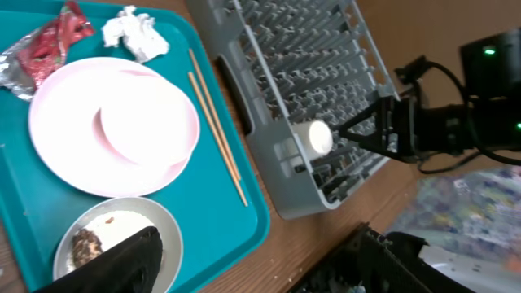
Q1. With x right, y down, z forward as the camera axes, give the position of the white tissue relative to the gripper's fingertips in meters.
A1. [-0.173, -0.195, 0.257]

